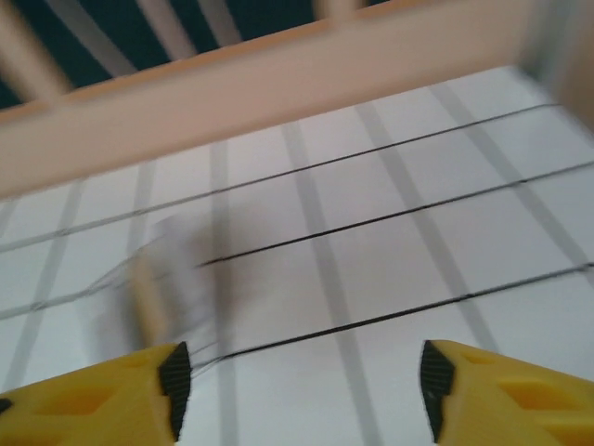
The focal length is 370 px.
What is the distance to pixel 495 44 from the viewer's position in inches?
18.30

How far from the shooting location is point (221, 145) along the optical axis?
1.602 feet

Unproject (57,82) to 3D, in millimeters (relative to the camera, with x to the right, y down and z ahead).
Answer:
(-275, -166, 416)

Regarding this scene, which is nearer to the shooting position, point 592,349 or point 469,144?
point 592,349

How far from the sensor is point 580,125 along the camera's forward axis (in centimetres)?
40.1

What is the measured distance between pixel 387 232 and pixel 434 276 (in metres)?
0.061

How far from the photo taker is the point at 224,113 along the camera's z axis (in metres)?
0.477

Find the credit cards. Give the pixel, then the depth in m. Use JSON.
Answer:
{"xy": [153, 289], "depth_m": 0.286}

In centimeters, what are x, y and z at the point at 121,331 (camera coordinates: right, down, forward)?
(-16.3, 9.7, 33.7)

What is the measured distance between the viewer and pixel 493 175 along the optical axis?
0.370m

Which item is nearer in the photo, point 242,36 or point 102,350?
point 102,350

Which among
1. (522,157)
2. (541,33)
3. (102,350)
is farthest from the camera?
(541,33)

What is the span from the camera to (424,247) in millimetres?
332

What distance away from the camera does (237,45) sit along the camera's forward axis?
0.420 m

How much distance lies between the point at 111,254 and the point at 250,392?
23.0cm

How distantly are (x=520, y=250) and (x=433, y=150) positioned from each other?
0.147 metres

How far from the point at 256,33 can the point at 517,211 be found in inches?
13.08

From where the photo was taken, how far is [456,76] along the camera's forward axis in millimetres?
490
